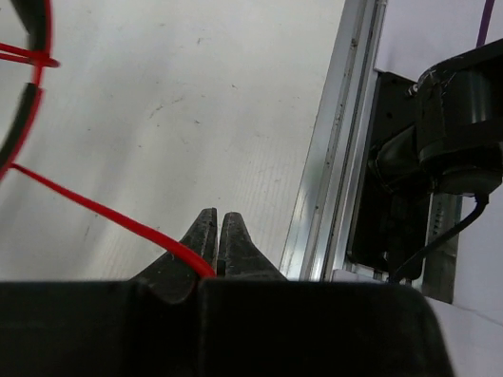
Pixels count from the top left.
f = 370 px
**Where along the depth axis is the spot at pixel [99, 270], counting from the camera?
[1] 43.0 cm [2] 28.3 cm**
2

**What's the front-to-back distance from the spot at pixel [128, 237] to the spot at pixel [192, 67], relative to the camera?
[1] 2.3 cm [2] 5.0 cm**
2

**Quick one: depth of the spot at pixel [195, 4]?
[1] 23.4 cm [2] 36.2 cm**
2

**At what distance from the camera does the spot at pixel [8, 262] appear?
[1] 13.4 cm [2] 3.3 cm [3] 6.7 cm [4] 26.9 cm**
4

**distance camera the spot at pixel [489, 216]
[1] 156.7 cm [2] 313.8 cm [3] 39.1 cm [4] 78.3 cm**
3

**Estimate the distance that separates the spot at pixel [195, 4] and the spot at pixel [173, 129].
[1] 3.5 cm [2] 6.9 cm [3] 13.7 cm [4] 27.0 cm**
3

